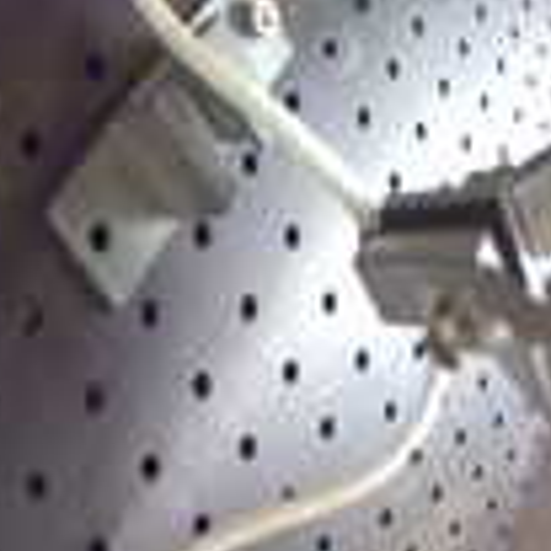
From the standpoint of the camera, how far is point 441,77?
235mm

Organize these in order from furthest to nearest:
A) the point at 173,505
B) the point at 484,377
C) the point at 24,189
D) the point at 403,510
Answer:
the point at 484,377, the point at 403,510, the point at 173,505, the point at 24,189

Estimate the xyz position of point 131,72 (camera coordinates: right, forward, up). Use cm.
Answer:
(-4.1, 15.1, 4.3)

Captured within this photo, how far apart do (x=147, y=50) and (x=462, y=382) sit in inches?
7.07

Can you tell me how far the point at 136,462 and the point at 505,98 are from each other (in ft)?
0.729

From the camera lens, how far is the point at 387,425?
22.0cm

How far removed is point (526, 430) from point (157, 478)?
21.6 cm

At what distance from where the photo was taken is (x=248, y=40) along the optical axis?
0.171 meters

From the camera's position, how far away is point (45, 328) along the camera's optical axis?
0.459ft

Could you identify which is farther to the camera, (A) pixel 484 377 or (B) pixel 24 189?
(A) pixel 484 377

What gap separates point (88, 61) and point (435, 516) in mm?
205

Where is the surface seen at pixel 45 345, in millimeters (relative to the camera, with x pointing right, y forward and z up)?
(-61, 140, -14)

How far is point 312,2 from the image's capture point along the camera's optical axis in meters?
0.190

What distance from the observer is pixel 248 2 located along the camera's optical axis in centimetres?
17.0

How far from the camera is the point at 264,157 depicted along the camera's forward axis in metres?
0.180

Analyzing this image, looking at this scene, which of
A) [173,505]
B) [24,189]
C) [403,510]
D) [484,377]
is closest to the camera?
[24,189]

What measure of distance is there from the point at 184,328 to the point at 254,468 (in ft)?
0.146

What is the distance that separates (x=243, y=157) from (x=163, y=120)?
0.186ft

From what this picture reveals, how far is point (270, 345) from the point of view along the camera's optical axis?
18.4 cm

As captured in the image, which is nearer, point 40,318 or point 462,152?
point 40,318

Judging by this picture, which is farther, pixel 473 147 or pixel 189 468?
pixel 473 147

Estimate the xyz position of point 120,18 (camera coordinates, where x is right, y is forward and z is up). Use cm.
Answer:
(-4.4, 14.8, 5.4)

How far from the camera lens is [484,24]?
0.839ft
